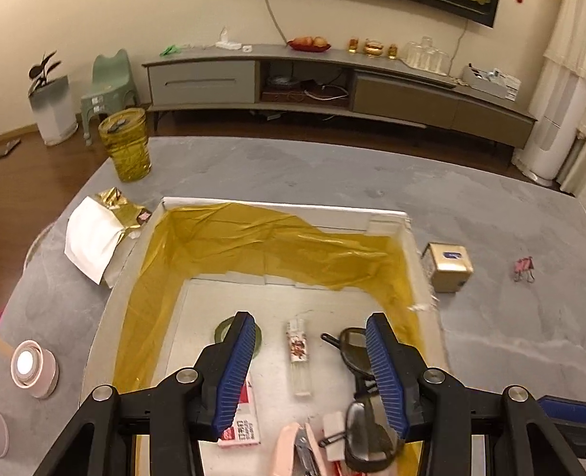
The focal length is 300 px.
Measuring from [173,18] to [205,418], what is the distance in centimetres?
196.5

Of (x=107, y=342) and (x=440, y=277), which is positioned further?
(x=440, y=277)

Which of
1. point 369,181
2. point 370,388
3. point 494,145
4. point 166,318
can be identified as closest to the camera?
point 370,388

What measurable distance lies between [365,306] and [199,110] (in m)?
1.806

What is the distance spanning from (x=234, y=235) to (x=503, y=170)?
6.185 feet

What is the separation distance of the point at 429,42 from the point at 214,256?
1.700 meters

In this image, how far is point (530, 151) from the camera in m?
1.386

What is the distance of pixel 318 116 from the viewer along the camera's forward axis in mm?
1644

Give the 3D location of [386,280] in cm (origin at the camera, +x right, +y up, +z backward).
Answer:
(9.3, -4.2, -28.0)

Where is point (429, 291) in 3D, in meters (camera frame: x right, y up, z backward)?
(0.094, -0.037, -0.186)

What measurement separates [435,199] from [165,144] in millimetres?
542

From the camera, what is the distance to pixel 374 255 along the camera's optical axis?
0.912 ft

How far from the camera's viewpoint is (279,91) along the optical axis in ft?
4.710

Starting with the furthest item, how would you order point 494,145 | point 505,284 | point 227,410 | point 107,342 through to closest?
point 494,145, point 505,284, point 107,342, point 227,410

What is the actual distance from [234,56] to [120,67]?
0.830m

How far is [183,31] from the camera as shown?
1.371 m

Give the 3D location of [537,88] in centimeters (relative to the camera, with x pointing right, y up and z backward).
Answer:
(154.1, 97.4, -120.6)

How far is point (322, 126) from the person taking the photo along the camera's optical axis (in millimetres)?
1610

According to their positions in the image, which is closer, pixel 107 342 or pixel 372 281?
pixel 107 342

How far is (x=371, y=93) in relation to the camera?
51.88 inches

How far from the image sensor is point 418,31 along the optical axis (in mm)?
1309

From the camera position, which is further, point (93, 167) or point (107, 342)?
point (93, 167)

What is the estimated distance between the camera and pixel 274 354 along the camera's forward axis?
27.4cm
